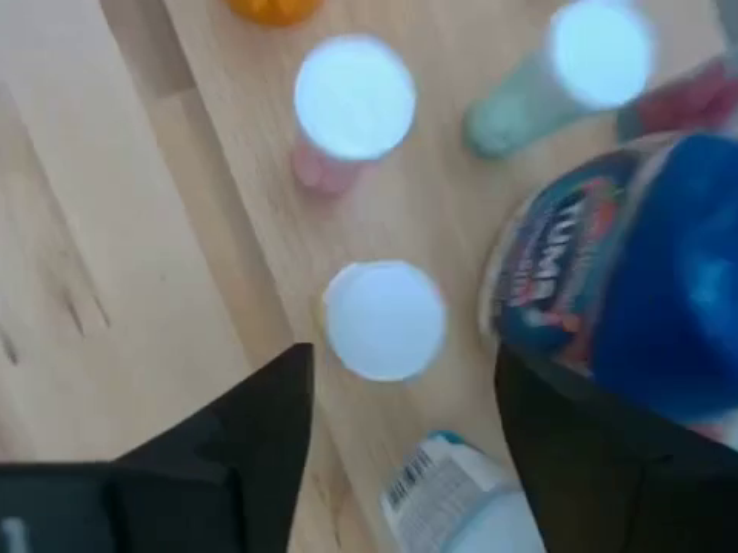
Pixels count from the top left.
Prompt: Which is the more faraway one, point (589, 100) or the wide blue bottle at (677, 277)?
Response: Point (589, 100).

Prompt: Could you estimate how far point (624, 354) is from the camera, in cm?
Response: 10.4 cm.

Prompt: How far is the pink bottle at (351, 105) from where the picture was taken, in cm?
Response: 10.6 cm.

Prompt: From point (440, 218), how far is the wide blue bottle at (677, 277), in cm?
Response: 8.6 cm.

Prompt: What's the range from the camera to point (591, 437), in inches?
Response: 2.7 in.

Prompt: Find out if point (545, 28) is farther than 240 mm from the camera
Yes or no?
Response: No.

